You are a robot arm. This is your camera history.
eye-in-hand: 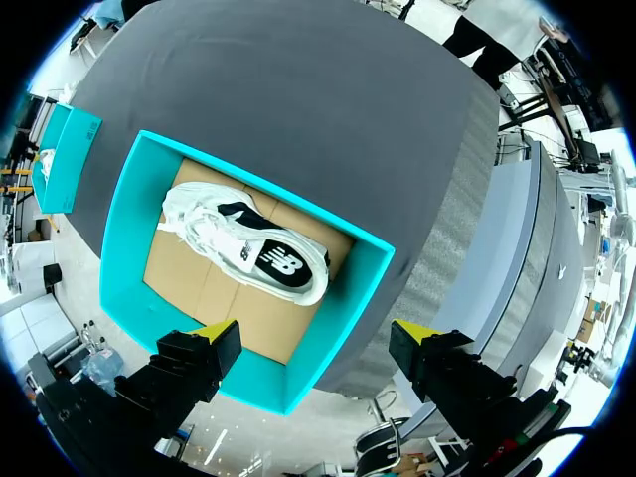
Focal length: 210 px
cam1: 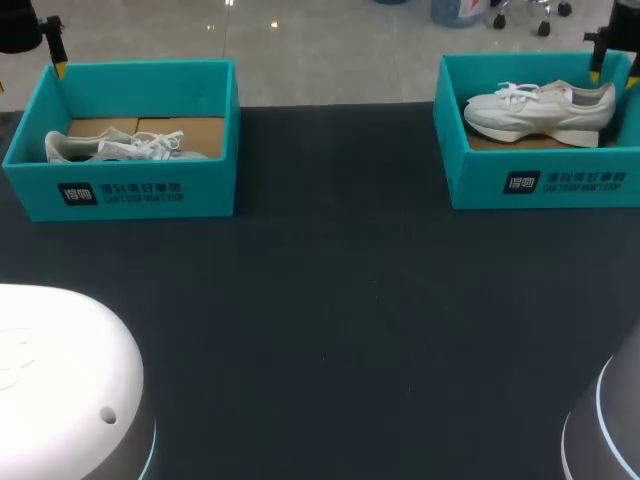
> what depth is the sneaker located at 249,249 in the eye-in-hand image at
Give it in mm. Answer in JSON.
{"estimate_mm": 248}
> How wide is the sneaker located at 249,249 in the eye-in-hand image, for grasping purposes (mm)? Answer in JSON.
{"estimate_mm": 88}
